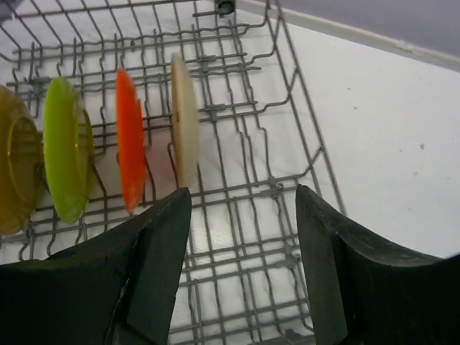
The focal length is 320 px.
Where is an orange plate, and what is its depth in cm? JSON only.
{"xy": [129, 127], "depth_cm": 27.4}
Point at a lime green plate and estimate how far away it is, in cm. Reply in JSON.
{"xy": [69, 149], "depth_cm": 28.0}
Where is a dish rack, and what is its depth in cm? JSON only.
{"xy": [242, 294], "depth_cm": 34.9}
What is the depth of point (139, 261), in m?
0.083
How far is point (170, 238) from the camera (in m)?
0.112
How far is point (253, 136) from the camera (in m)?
0.425
